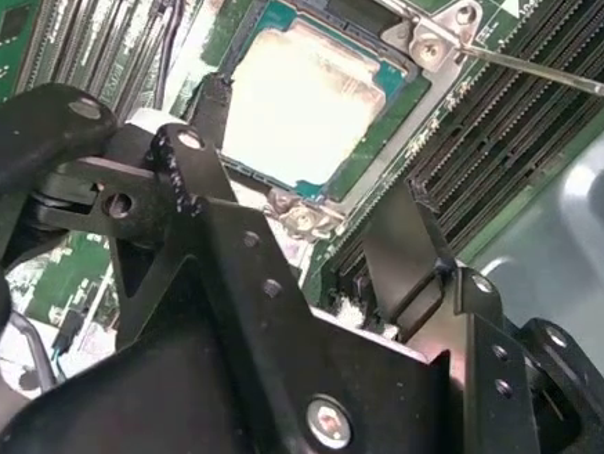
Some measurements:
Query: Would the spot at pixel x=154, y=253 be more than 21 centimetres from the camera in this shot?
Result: No
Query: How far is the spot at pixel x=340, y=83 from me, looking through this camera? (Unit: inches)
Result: 6.1 inches from the camera.
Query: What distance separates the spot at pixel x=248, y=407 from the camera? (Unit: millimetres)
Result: 66 millimetres or so.
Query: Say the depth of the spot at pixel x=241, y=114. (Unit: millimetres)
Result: About 161 millimetres from the camera.
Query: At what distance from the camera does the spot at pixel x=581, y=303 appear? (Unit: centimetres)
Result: Maybe 16.5 centimetres.
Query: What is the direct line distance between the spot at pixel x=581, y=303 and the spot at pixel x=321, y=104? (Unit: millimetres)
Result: Approximately 95 millimetres.
